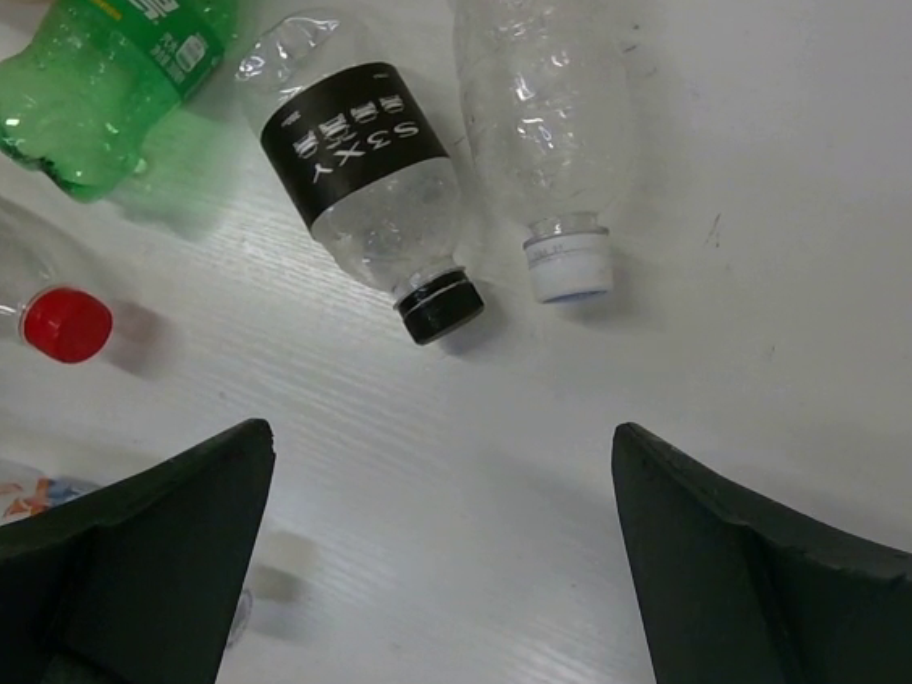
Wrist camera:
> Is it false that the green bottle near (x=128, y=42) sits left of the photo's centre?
no
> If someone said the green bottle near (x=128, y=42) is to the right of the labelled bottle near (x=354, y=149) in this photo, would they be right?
no
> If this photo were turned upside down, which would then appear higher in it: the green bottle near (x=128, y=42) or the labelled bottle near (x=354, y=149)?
the labelled bottle
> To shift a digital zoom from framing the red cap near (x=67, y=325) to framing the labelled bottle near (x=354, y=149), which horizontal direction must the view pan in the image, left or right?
right
